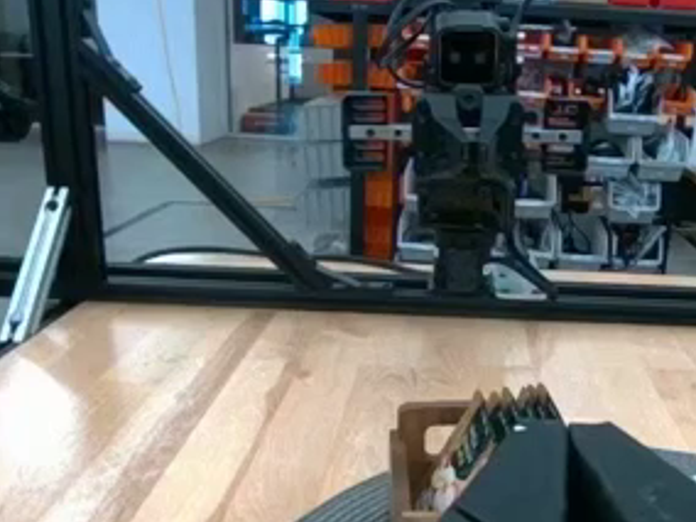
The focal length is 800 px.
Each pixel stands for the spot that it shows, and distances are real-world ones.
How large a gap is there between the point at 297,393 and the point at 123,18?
461.1 centimetres

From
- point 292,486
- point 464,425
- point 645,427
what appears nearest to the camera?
point 464,425

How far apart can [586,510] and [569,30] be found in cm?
214.2

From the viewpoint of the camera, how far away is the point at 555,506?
0.074 m

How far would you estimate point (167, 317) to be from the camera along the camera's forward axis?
2.455 ft

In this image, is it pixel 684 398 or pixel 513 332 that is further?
pixel 513 332

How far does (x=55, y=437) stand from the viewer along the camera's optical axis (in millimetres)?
532

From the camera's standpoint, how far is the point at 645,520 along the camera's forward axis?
6.9cm

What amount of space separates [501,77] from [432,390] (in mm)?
239

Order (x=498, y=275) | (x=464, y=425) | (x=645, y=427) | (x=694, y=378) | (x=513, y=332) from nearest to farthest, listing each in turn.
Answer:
(x=464, y=425)
(x=645, y=427)
(x=694, y=378)
(x=513, y=332)
(x=498, y=275)

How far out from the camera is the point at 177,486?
47.2cm

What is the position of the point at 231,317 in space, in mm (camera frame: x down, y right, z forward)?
(51, -101, 747)

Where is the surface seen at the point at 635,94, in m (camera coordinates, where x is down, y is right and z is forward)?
(-0.435, 0.746, 2.015)

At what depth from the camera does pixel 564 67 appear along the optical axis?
79.60 inches

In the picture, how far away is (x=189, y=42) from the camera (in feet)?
15.410

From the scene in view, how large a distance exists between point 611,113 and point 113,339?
1601mm

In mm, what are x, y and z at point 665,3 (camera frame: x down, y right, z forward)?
(-665, 815, 1994)

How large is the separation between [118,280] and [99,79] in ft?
0.597

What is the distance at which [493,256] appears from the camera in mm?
790

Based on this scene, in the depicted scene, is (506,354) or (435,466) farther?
(506,354)

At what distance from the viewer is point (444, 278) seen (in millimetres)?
755

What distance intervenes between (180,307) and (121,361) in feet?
0.432

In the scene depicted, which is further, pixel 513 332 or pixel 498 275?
pixel 498 275
